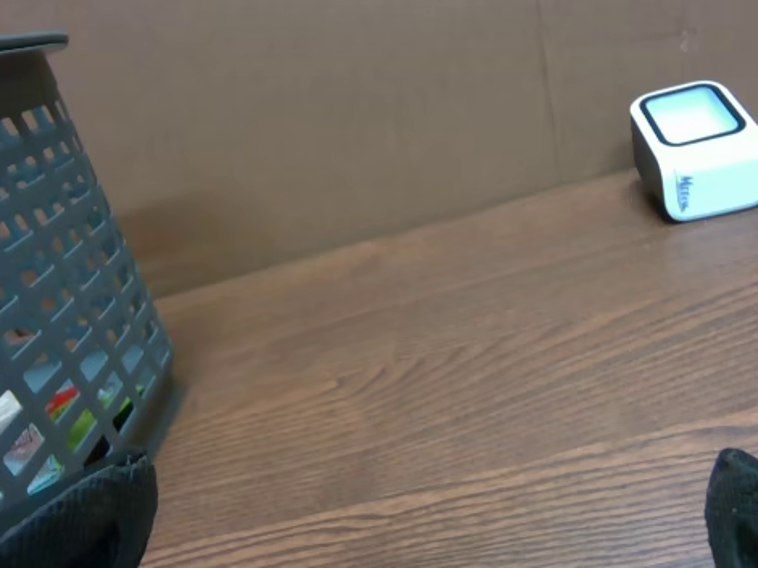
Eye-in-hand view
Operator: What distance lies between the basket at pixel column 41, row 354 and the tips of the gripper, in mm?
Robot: 286 mm
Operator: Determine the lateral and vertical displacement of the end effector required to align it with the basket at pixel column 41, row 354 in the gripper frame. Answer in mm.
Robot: left 212 mm and down 85 mm
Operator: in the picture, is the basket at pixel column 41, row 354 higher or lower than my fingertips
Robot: higher
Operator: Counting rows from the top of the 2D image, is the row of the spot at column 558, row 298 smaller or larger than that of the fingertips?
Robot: smaller
